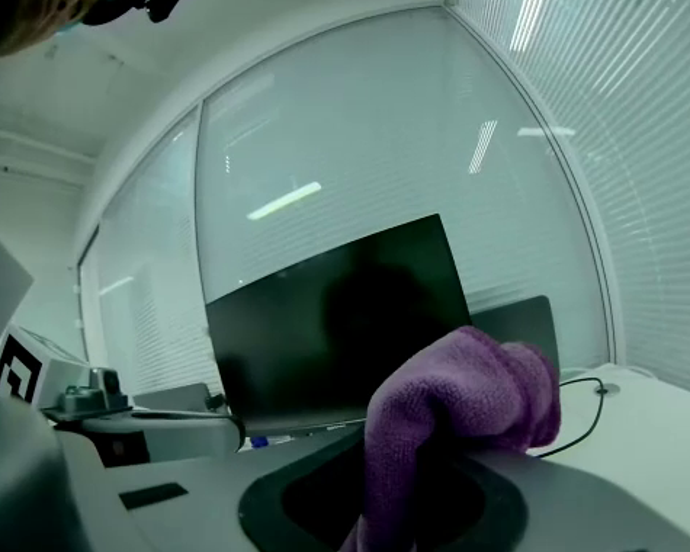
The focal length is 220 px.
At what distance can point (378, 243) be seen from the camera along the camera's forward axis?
42.1 centimetres

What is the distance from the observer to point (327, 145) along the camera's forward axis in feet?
2.238

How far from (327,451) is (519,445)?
85 millimetres

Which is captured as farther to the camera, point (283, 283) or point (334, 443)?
point (283, 283)

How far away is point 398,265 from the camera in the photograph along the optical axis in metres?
0.400

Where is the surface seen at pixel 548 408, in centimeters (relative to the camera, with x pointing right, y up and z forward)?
(9.6, -6.2, 6.4)

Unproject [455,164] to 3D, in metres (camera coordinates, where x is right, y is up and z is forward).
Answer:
(0.294, 0.325, 0.548)

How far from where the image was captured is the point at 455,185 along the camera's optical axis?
542mm

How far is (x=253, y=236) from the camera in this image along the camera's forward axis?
72.5cm

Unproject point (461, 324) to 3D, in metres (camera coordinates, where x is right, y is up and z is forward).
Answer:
(0.204, -0.083, 0.345)

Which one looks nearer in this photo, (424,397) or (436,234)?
(424,397)

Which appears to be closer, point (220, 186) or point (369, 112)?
point (369, 112)

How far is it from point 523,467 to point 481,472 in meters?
0.016

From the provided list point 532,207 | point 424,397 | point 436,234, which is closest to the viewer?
point 424,397

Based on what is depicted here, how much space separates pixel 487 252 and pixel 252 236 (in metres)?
0.710

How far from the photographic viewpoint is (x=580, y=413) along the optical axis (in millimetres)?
235

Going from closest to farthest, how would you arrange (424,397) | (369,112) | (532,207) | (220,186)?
1. (424,397)
2. (532,207)
3. (369,112)
4. (220,186)

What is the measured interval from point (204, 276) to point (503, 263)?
0.974 metres

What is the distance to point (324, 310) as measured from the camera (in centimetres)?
43.9

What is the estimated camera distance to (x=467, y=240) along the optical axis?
51.5 centimetres

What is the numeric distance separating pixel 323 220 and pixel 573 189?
74.2 centimetres

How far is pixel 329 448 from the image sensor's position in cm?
6.6

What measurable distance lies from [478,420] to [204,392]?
3.074 feet
